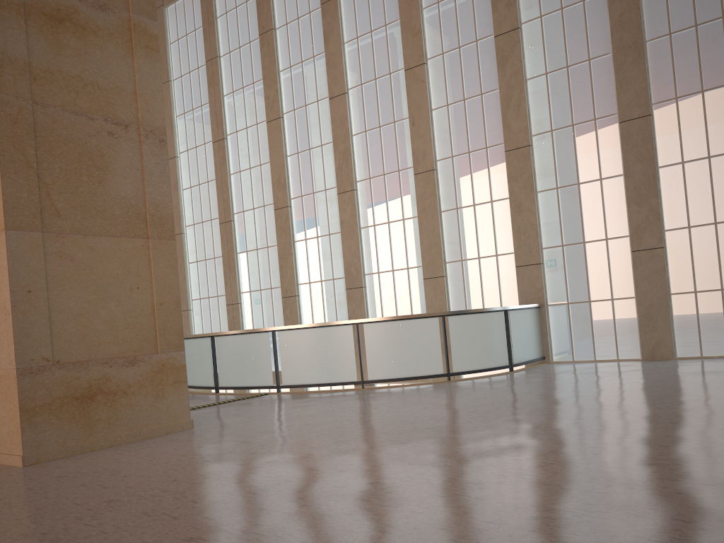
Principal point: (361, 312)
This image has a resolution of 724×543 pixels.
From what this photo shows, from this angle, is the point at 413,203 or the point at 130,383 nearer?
the point at 130,383

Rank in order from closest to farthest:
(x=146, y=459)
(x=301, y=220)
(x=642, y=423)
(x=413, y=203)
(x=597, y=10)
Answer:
(x=642, y=423) → (x=146, y=459) → (x=597, y=10) → (x=413, y=203) → (x=301, y=220)

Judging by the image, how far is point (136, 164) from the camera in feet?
36.7

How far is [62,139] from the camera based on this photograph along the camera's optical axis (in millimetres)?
10141

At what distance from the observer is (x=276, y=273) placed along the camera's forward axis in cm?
2512

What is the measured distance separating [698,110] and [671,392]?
886 cm

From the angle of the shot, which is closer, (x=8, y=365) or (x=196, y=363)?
(x=8, y=365)

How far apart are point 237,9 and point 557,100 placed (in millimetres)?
14743

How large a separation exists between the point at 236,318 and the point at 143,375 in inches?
614

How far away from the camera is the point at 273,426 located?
1096 centimetres

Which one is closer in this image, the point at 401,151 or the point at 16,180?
the point at 16,180

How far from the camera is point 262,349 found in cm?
1684

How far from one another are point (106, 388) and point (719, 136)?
50.1 feet

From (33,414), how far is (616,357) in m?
14.4

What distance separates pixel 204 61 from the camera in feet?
89.3

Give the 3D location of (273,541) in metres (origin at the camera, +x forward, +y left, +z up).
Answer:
(5.00, 0.70, -1.83)

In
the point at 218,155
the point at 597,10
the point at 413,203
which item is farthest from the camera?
the point at 218,155

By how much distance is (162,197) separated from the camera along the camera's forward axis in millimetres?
11550

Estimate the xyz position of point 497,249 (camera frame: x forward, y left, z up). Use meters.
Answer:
(19.33, -4.18, 1.93)

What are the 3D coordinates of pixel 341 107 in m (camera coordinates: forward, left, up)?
(22.60, 0.75, 7.42)

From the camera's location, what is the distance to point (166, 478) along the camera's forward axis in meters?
7.62

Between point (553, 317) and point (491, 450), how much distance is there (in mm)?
11594

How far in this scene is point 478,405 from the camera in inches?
446
